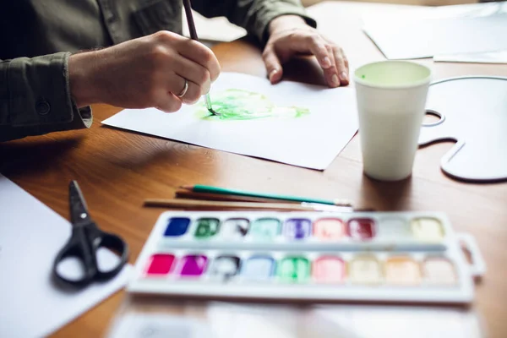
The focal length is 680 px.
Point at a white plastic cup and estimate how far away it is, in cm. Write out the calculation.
Position in the image: (390, 116)
Endpoints: (385, 180), (395, 61)
Apparent span = sqrt((395 - 385)^2 + (180 - 61)^2) = 119 px
Actual span ≈ 10.2 cm
Distance from the camera = focal length * actual span / apparent span = 680 * 10.2 / 119 = 58.3 cm
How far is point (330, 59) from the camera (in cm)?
82.4
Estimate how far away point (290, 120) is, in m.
0.723
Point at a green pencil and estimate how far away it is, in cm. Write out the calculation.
Position in the image: (262, 194)
Endpoints: (182, 186), (350, 204)
Apparent span = sqrt((350 - 182)^2 + (204 - 186)^2) = 169 px
Actual span ≈ 15.0 cm
Distance from the camera = focal length * actual span / apparent span = 680 * 15.0 / 169 = 60.4 cm
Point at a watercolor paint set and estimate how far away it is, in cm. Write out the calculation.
Position in the image: (309, 257)
Endpoints: (139, 257), (482, 259)
Apparent span = sqrt((482 - 139)^2 + (259 - 257)^2) = 343 px
Actual span ≈ 26.2 cm
Distance from the camera = focal length * actual span / apparent span = 680 * 26.2 / 343 = 51.9 cm
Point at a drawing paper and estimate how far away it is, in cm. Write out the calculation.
Position in the image: (259, 133)
Endpoints: (105, 121), (356, 123)
Apparent span = sqrt((356 - 105)^2 + (123 - 121)^2) = 251 px
Actual span ≈ 26.6 cm
Distance from the camera = focal length * actual span / apparent span = 680 * 26.6 / 251 = 72.1 cm
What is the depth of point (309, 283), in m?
0.498
